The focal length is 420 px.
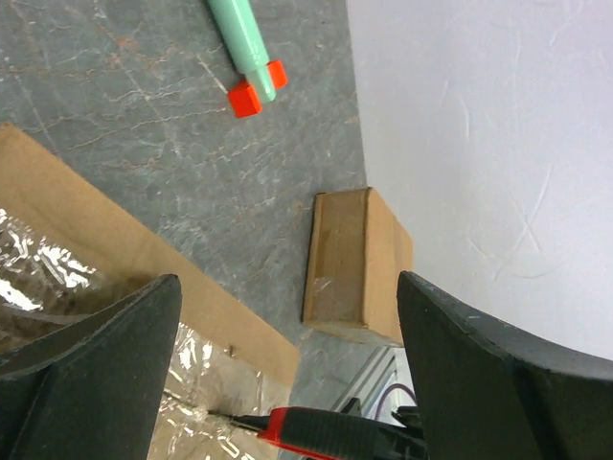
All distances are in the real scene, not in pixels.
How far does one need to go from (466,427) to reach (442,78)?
664 mm

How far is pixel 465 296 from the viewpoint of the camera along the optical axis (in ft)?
2.309

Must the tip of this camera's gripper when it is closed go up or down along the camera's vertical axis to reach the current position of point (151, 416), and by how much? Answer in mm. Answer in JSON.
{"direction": "down", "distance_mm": 34}

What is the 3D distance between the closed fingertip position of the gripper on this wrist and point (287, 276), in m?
0.312

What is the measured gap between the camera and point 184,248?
0.321m

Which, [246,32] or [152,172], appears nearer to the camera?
[152,172]

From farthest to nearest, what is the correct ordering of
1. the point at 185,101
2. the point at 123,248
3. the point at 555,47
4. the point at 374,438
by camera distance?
the point at 555,47, the point at 185,101, the point at 374,438, the point at 123,248

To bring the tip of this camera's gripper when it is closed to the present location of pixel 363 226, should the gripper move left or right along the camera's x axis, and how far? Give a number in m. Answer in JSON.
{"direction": "right", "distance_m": 0.073}

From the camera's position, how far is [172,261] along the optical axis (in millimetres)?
155

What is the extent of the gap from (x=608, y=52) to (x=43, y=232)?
706 millimetres

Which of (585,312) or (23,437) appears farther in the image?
(585,312)

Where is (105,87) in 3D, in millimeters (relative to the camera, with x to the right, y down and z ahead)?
(-131, -93, 265)

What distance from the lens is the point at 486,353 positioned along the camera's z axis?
0.268ft

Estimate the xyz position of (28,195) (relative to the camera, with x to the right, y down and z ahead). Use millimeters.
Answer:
(-76, -9, 109)

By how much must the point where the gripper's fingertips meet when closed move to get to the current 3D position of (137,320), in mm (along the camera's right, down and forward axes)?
(-36, 4, -44)

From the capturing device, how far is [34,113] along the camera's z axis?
0.223 m

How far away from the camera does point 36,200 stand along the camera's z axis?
111mm

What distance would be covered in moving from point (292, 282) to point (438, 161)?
361mm

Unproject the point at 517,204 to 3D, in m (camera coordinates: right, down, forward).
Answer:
(0.324, -0.039, 0.646)

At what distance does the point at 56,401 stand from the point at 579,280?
2.353 feet

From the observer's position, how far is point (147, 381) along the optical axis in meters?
0.112

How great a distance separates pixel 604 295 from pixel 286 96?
540mm

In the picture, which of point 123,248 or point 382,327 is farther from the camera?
point 382,327

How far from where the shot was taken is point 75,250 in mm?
119

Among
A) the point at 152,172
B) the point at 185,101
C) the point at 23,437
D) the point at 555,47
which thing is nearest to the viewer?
the point at 23,437

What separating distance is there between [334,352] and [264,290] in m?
0.189

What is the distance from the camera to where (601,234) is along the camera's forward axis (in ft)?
1.985
